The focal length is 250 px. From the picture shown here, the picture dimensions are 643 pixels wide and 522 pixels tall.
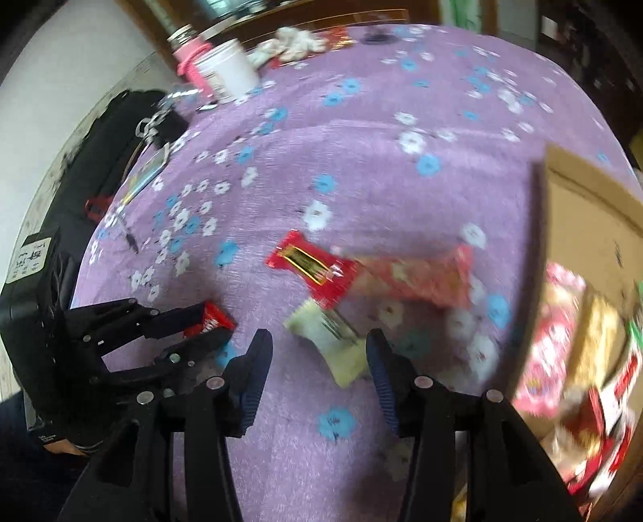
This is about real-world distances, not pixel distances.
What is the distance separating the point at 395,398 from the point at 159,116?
0.539 meters

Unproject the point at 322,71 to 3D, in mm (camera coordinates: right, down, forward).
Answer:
(5, -308, 293)

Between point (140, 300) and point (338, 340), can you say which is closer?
point (338, 340)

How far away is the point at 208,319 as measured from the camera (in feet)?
0.573

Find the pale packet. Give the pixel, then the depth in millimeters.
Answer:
(334, 341), 150 millimeters

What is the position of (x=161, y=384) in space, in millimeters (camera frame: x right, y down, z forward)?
(-96, 70, 116)

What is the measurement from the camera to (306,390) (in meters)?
0.148

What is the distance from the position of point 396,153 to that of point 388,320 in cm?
14.5

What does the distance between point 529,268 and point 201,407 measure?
202 millimetres

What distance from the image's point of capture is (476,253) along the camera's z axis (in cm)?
14.6

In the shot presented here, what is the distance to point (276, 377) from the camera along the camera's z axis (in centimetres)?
15.7

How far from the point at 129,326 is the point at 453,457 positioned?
20.4cm

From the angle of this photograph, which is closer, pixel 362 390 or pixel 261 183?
pixel 362 390

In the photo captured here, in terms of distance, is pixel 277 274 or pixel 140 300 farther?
pixel 140 300

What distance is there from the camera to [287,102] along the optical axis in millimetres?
276

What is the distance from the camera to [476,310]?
5.25 inches

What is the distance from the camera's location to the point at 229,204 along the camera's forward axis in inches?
9.16

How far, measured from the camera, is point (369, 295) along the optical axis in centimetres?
16.0
